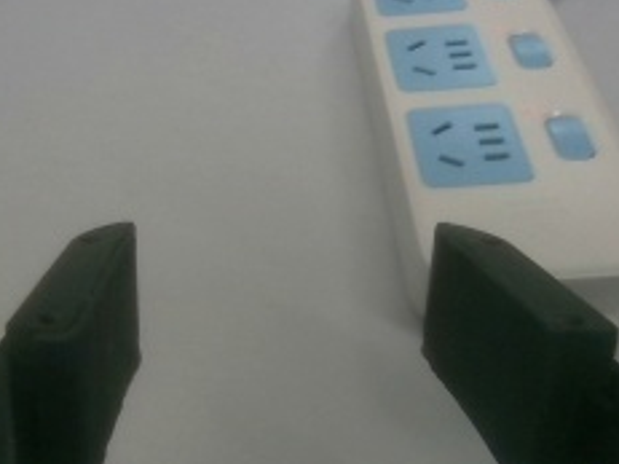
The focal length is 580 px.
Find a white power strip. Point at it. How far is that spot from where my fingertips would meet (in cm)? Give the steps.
Where the fingertips would meet: at (278, 259), depth ≈ 11.2 cm
White power strip: at (502, 151), depth ≈ 18.4 cm
Forward = object depth − fingertip depth = 18.4 − 11.2 = 7.2 cm
Right of the fingertips ≈ 7.7 cm
Down from the fingertips ≈ -3.0 cm
Distance = √(forward² + right² + down²) = √(7.2² + 7.7² + (-3.0)²) = 11.0 cm
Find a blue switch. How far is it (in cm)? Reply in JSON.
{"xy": [566, 127], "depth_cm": 18.7}
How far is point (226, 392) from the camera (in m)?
0.18
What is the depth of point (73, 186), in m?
0.23
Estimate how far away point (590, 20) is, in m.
0.26
